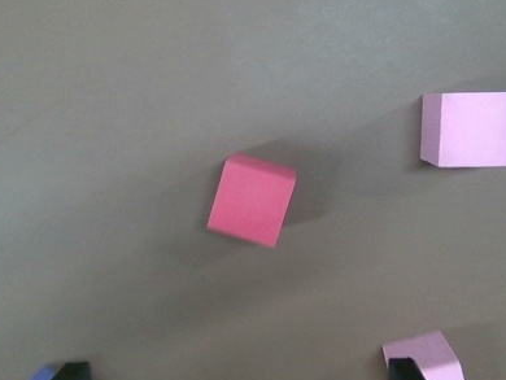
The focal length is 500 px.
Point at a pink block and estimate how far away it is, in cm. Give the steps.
Pixel: (256, 187)
Edge pixels: (218, 189), (285, 209)
Apparent size = sqrt((285 - 218)^2 + (209 - 189)^2) = 70 px
Physical size ≈ 5.8 cm
Depth = focal length * physical size / apparent size = 500 * 5.8 / 70 = 41.4 cm
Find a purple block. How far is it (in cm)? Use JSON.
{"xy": [430, 349], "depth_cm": 47.1}
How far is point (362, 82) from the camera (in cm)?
45.2
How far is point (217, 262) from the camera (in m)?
0.485
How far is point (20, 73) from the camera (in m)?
0.460
